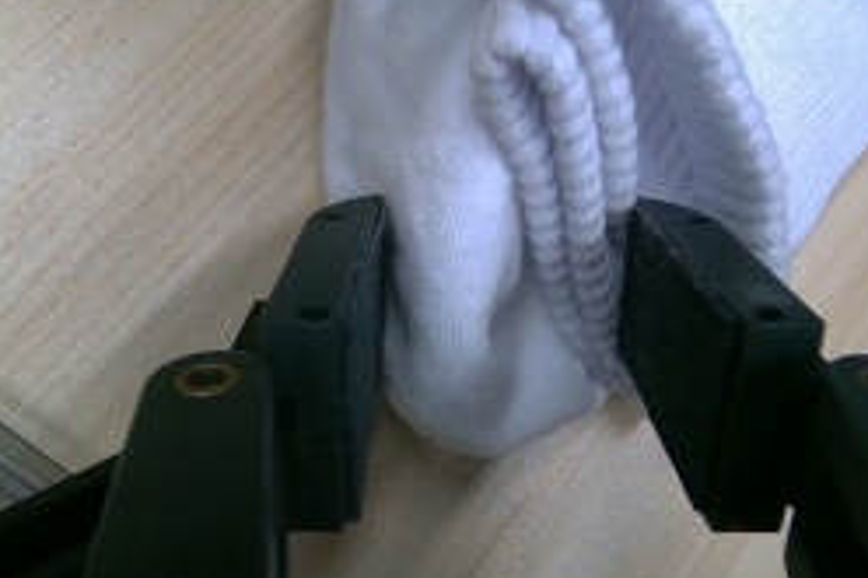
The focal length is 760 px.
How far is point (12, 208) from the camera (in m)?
0.101
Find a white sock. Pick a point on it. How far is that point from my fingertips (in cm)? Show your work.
Where the fingertips would meet: at (522, 276), depth ≈ 11.2 cm
White sock: at (642, 19), depth ≈ 8.8 cm
Forward = object depth - fingertip depth = 8.8 - 11.2 = -2.4 cm
Right of the fingertips ≈ 1.2 cm
Down from the fingertips ≈ -3.0 cm
Straight-line distance = √(forward² + right² + down²) = √((-2.4)² + 1.2² + (-3.0)²) = 4.0 cm
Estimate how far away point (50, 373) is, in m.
0.100
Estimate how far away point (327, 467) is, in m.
0.074
